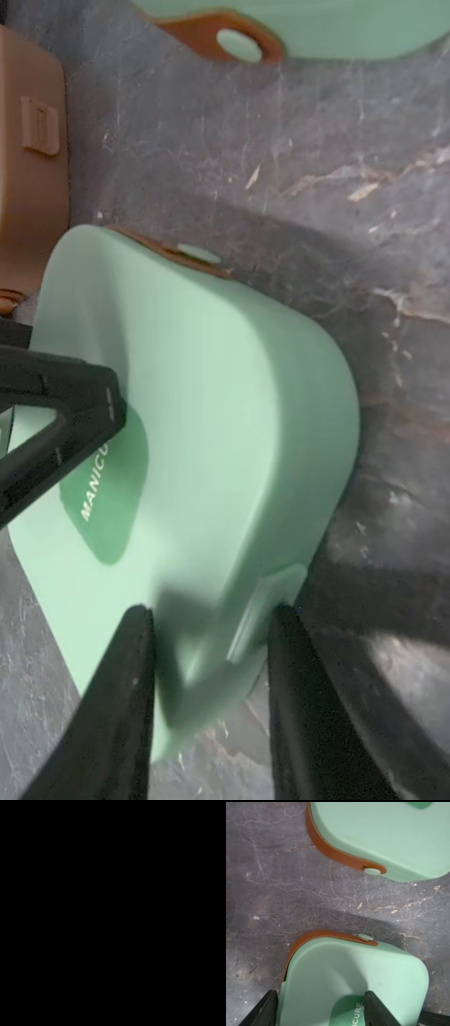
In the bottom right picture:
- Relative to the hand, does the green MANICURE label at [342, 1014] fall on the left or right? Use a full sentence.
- The green MANICURE label at [342, 1014] lies to the gripper's right.
